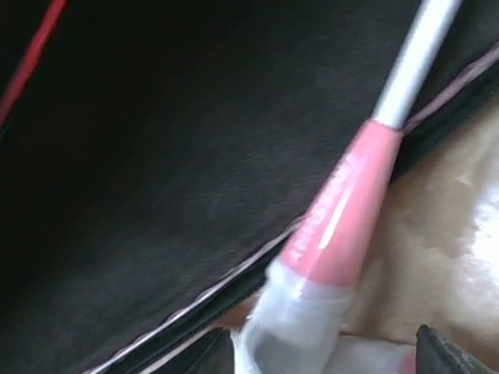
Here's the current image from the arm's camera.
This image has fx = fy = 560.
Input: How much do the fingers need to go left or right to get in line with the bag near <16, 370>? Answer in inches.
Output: Left: 5.1 inches
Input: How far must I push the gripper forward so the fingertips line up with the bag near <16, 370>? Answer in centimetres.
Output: 3.5 centimetres
